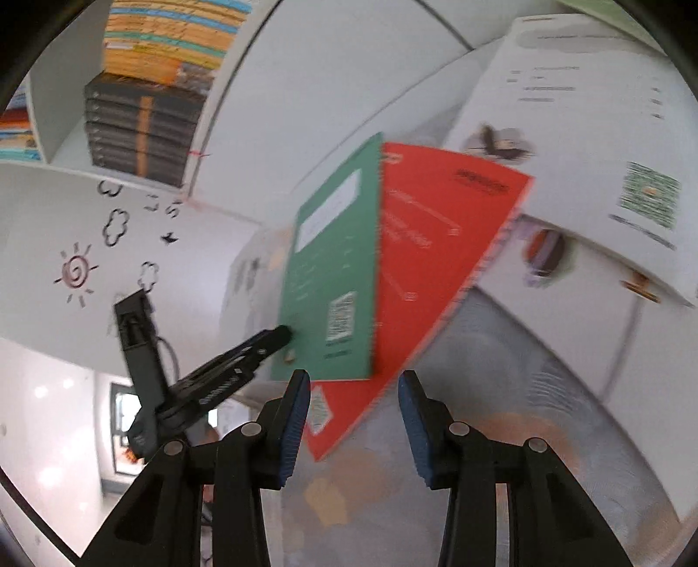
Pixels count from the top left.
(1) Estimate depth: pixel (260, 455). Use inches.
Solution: 3 in
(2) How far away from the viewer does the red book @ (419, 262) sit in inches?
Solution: 6 in
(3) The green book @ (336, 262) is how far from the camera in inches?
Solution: 9 in
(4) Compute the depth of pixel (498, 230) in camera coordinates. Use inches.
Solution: 5 in
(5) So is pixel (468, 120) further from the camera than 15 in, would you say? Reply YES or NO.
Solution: NO
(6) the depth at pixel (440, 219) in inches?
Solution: 6 in
